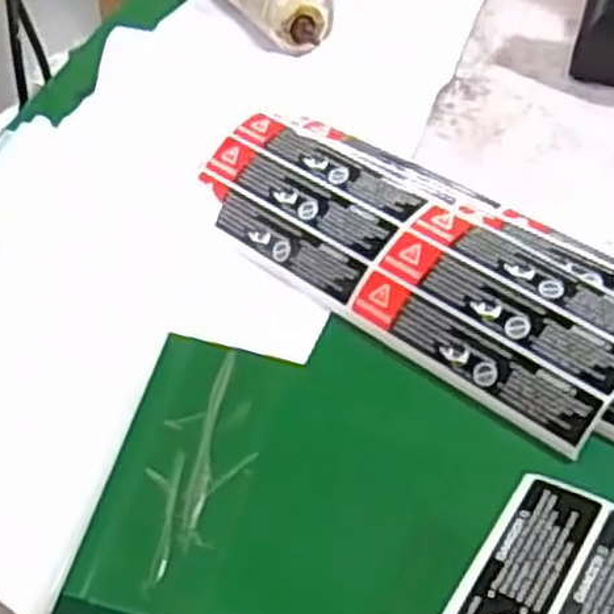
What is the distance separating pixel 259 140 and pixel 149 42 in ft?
0.54

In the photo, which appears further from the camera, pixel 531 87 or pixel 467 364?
pixel 531 87

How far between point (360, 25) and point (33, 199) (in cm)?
27.8

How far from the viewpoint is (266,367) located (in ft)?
1.42

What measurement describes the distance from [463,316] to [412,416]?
0.05 m

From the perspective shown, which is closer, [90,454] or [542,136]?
[90,454]

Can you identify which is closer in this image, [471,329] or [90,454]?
[90,454]

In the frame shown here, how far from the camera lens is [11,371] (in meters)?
0.40

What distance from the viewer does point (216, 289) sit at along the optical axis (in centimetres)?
46.1

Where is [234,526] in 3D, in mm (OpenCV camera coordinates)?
(-28, 83, 365)

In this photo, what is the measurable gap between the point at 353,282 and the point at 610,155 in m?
0.17

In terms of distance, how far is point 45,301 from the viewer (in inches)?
17.16

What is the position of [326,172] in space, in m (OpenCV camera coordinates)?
(0.009, -0.067, 0.485)

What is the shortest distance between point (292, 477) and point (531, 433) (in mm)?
99

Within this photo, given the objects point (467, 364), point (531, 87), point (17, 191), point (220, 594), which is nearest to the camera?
point (220, 594)

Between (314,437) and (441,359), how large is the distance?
0.07 metres

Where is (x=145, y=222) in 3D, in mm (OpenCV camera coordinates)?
(-84, -44, 494)

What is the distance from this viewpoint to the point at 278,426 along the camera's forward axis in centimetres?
40.6

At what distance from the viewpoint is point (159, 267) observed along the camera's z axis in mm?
467

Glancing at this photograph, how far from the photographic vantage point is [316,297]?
0.46 m

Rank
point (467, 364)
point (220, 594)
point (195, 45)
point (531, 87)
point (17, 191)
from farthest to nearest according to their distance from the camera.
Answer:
point (195, 45) > point (531, 87) > point (17, 191) > point (467, 364) > point (220, 594)

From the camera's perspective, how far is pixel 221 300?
0.46 meters

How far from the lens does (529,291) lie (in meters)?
0.42
